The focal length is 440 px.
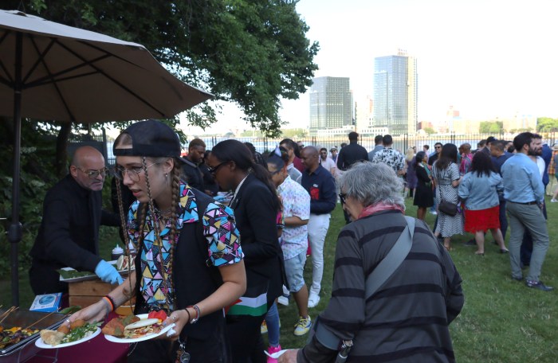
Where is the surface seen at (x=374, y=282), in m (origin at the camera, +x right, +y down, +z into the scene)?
(0.42, 0.45, 1.96)

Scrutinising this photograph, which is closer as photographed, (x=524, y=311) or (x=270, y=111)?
(x=524, y=311)

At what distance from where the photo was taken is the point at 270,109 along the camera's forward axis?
44.0ft

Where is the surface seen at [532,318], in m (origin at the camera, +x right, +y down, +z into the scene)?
(3.11, 1.68, 5.42)

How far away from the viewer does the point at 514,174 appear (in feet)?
20.1

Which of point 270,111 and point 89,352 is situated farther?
point 270,111

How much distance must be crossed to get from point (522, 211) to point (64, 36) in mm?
6071

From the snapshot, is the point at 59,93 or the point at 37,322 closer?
the point at 37,322

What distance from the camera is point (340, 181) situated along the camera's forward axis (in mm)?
2340

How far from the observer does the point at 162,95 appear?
353 centimetres

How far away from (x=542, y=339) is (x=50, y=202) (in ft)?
16.6

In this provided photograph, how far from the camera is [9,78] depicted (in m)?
3.35

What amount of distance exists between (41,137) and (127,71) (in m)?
8.59

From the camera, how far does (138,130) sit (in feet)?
6.27

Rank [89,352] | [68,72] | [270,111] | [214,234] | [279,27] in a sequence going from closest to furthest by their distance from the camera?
[214,234] → [89,352] → [68,72] → [270,111] → [279,27]

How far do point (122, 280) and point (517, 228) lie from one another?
5.74 meters

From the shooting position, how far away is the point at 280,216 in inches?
161

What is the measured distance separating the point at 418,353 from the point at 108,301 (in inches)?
59.2

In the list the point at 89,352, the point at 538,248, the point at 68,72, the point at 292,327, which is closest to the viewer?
the point at 89,352

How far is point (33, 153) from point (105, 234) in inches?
96.0

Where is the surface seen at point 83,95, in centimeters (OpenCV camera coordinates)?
(-173, -76, 391)

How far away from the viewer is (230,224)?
6.65 feet

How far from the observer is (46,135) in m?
10.9
